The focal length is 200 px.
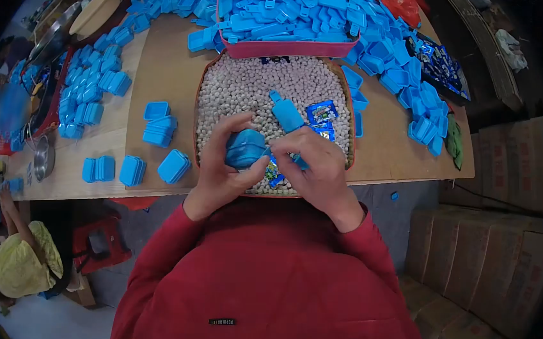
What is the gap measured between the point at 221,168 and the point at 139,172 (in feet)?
0.78

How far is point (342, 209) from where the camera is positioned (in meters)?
0.23

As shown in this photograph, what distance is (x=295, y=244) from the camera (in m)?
0.25

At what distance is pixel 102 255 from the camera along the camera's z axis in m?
1.11

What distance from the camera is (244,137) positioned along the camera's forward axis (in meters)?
0.24

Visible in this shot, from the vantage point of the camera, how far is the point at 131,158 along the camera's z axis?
0.33 meters

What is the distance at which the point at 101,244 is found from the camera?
3.663 ft

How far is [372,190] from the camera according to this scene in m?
1.16

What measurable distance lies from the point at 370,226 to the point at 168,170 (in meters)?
0.36

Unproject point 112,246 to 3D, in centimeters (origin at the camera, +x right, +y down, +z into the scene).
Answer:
(-124.1, 57.5, 106.9)

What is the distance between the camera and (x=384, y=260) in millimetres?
268

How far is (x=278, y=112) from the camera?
0.34m

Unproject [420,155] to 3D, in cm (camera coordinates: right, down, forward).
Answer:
(38.7, -4.4, 40.4)

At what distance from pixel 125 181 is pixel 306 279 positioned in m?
0.37

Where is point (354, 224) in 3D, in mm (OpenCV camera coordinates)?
(117, 75, 249)

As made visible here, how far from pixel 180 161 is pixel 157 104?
15.5cm
